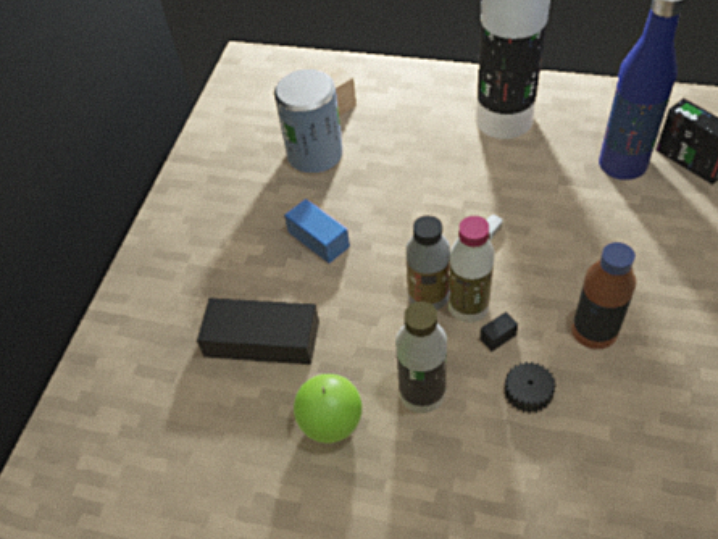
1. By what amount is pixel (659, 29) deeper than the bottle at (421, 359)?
by 0.110 m
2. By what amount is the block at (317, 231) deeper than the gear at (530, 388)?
by 0.132 m
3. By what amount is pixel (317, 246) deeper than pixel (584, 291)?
by 0.141 m
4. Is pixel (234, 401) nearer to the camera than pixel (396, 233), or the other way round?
Pixel (234, 401) is nearer the lens.
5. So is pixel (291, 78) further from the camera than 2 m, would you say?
No
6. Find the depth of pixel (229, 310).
Somewhere near 0.848 m.
